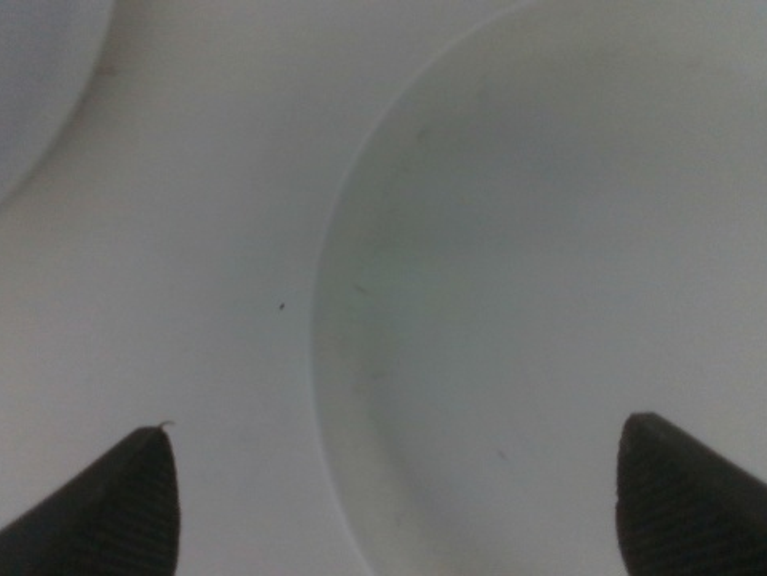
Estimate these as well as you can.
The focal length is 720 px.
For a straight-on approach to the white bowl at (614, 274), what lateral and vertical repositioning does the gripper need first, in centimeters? right: 5.8, then up: 0.4
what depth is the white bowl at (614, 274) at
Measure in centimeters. 18.9
